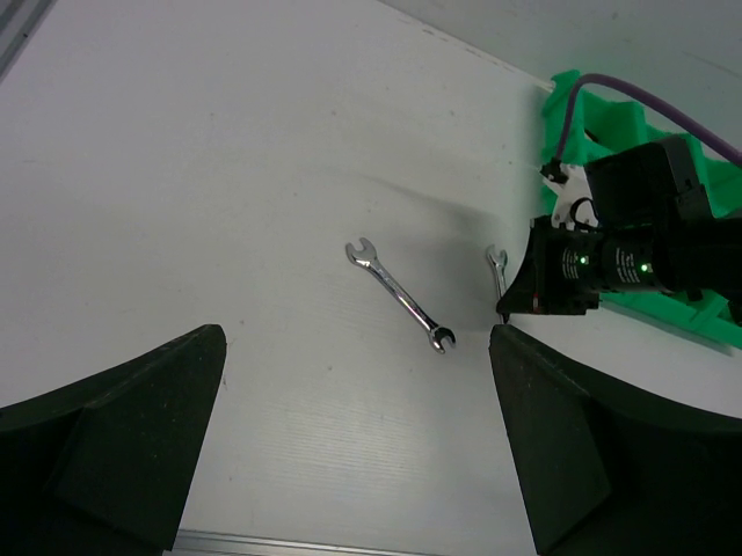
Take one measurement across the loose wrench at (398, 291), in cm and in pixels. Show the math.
Actual size ≈ 14.1 cm
Opposite edges: (352, 243), (444, 339)
Size in pixels = sqrt((444 - 352)^2 + (339 - 243)^2) = 133 px
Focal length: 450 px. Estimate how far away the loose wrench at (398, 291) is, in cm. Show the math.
Distance from the camera = focal length * actual size / size in pixels = 450 * 14.1 / 133 = 47.7 cm
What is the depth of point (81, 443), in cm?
7.6
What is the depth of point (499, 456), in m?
0.458
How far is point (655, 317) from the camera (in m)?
0.625
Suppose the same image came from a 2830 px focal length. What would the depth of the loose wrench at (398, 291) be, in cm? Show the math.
Distance from the camera = focal length * actual size / size in pixels = 2830 * 14.1 / 133 = 300.0 cm
